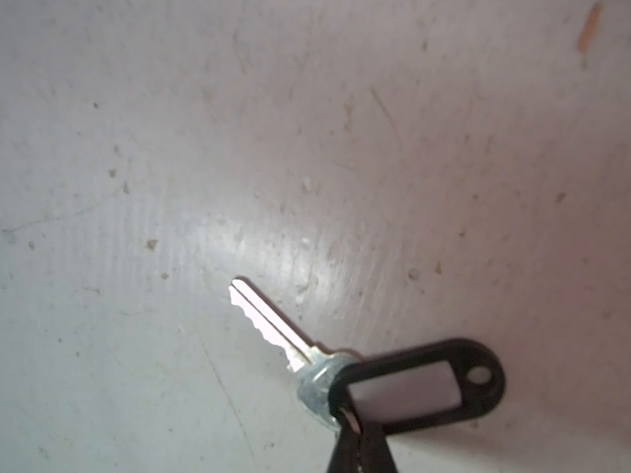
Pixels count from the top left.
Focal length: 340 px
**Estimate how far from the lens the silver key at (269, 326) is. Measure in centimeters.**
Looks like 10.0 centimeters.

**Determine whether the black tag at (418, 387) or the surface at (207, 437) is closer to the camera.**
The black tag at (418, 387) sits closer.

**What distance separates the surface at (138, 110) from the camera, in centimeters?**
Approximately 9.3 centimeters.

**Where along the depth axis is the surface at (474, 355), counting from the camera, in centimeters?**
The depth is 8.0 centimeters.

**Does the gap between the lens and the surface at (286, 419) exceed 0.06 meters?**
yep

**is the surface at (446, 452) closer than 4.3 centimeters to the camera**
nope

